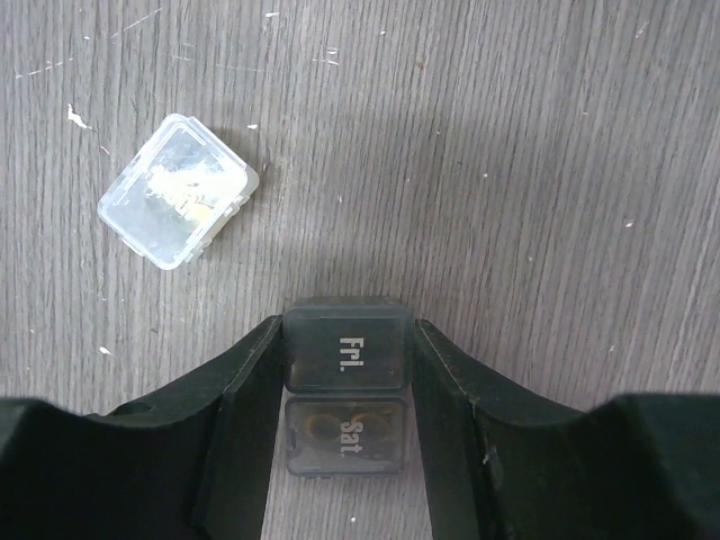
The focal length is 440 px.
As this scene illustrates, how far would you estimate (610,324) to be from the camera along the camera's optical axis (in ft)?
0.512

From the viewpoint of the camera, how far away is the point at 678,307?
0.155 metres

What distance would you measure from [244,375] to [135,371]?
0.275 ft

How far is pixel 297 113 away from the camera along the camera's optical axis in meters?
0.143

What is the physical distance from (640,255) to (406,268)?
0.081 meters

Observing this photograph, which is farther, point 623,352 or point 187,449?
point 623,352

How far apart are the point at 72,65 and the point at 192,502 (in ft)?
0.462

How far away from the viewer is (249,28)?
0.453ft

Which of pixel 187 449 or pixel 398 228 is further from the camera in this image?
pixel 398 228

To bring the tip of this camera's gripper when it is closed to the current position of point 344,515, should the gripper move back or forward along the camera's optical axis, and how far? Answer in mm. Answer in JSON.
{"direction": "forward", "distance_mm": 20}

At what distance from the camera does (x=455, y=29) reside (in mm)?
139

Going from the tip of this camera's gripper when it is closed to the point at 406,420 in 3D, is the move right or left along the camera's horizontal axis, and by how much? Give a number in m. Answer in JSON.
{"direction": "right", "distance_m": 0.018}

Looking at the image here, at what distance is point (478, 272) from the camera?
0.500 feet

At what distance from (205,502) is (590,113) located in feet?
0.504

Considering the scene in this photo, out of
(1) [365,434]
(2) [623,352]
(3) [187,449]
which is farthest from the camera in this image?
(2) [623,352]

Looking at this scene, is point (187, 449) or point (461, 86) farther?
point (461, 86)

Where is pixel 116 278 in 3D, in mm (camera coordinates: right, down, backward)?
(-82, 1, -152)

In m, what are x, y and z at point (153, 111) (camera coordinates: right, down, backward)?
(-0.065, -0.053, -0.142)

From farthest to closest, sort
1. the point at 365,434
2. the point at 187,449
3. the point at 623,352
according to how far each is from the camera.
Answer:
the point at 623,352 → the point at 365,434 → the point at 187,449

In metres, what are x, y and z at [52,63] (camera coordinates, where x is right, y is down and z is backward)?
(-0.096, -0.068, -0.140)

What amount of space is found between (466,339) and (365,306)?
4.6cm

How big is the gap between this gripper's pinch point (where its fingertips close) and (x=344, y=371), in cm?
2.0

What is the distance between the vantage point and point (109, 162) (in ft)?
0.476

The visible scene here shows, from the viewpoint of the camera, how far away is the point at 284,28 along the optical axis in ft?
0.453

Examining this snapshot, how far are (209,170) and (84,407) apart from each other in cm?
10.4

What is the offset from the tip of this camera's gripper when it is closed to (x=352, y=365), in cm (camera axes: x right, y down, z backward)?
(0.2, 0.9, 1.7)

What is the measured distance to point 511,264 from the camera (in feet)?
0.499
